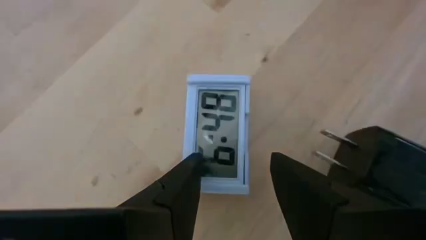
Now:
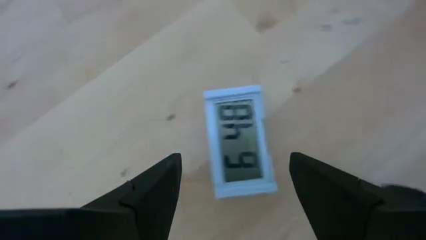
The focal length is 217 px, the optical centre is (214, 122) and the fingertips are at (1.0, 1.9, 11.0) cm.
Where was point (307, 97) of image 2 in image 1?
[275, 65]
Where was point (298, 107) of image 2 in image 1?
[269, 77]
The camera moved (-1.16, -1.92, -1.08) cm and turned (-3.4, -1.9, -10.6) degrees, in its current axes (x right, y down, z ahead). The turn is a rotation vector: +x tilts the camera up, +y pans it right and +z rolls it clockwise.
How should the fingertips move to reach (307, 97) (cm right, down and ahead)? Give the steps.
Same point in image 1: (275, 65)
Lens distortion: small
Corrected for the turn = (275, 65) rotated by (3.4, 1.9, 10.6) degrees = (295, 64)
Parallax in y = 64 - 97 = -33 px
Pixels from centre = 64 - 122 = -58 px
Depth = (focal length * move down - pixels from centre * move ahead) / parallax = (217 * (-1.92) - (-58) * (-1.08)) / (-33) = (-416.64 - 62.64) / (-33) = -479.28 / (-33) = 14.5 cm
Right of the camera = (x - centre x) * depth / focal length = (307 - 214) * 14.5 / 217 = 6.2 cm
Down from the camera = (y - centre y) * depth / focal length = (97 - 122) * 14.5 / 217 = -1.7 cm
From the fingertips = (right, down, depth) - fingertips = (6.2, -1.7, 14.5) - (1.0, 1.9, 11.0) = (5.2, -3.6, 3.5) cm
Between the fingers? no
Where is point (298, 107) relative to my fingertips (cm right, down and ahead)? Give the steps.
Same point in image 1: (269, 77)
Lens distortion: small
Corrected for the turn = (269, 77) rotated by (3.4, 1.9, 10.6) degrees = (286, 75)
Parallax in y = 75 - 107 = -32 px
Pixels from centre = 75 - 122 = -47 px
Depth = (focal length * move down - pixels from centre * move ahead) / parallax = (217 * (-1.92) - (-47) * (-1.08)) / (-32) = (-416.64 - 50.76) / (-32) = -467.4 / (-32) = 14.6 cm
Right of the camera = (x - centre x) * depth / focal length = (298 - 214) * 14.6 / 217 = 5.7 cm
Down from the camera = (y - centre y) * depth / focal length = (107 - 122) * 14.6 / 217 = -1.0 cm
From the fingertips = (right, down, depth) - fingertips = (5.7, -1.0, 14.6) - (1.0, 1.9, 11.0) = (4.7, -2.9, 3.6) cm
Between the fingers? no
